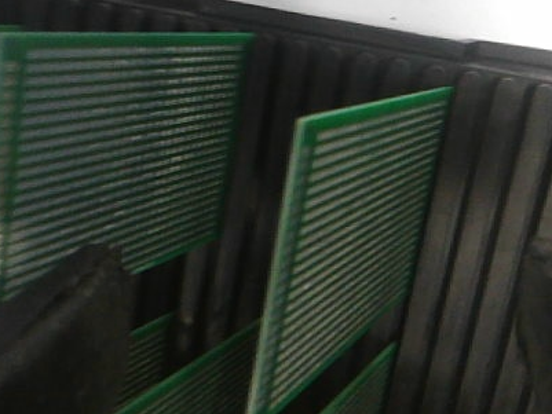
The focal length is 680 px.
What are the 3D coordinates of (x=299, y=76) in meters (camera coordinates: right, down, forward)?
(0.006, -0.035, 0.180)

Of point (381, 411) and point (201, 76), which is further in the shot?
point (381, 411)

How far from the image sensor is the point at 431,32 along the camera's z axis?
0.207 meters

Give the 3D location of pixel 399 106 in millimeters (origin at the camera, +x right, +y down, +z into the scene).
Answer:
(27, -22, 146)

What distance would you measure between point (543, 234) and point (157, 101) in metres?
0.104

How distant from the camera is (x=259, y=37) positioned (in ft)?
0.591

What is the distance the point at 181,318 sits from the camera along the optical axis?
7.98 inches

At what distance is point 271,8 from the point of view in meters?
0.197

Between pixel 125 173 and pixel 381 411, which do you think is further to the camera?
pixel 381 411

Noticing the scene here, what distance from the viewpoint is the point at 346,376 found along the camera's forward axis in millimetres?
197

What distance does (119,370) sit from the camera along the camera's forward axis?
0.383 feet

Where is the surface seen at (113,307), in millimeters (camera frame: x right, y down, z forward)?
(-26, 16, 112)

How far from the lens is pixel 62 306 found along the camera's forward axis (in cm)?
9.5

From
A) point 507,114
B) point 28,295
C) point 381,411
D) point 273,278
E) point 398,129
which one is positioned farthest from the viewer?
point 381,411

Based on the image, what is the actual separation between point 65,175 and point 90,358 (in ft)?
0.157

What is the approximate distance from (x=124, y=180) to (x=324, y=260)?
51 millimetres

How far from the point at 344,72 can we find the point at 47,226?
84 mm

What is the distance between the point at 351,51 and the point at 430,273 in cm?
6.4

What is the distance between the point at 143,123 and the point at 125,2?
5.5cm

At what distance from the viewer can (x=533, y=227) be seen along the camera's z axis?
6.97 inches

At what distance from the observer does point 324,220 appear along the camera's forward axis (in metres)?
0.129

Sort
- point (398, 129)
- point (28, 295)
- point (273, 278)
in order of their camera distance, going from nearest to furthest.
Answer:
point (28, 295)
point (273, 278)
point (398, 129)

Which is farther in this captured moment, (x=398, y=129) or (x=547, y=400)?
(x=398, y=129)
